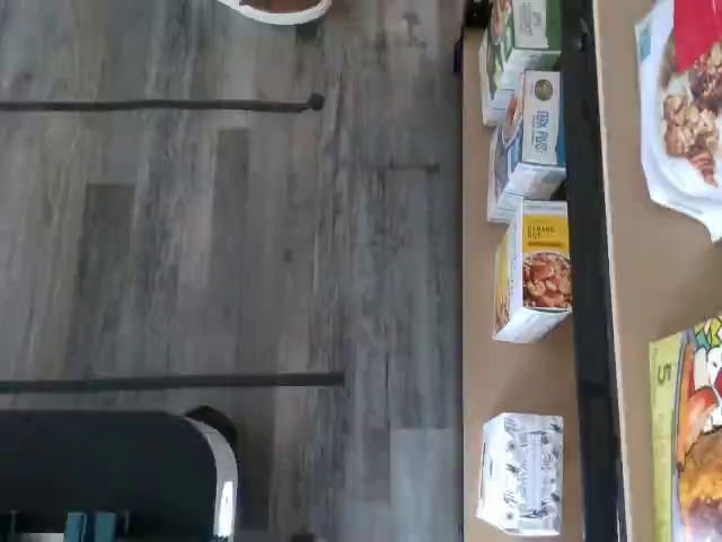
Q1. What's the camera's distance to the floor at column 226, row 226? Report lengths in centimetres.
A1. About 109.0 centimetres from the camera.

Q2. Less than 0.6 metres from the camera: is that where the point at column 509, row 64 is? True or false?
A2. false

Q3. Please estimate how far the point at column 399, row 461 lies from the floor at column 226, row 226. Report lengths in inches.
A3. It comes to 17.9 inches.

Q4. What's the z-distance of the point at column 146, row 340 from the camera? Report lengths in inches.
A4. Roughly 41.4 inches from the viewpoint.

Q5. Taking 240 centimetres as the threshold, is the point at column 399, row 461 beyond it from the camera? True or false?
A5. false

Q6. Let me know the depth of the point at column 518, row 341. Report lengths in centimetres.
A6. That's 94.2 centimetres.

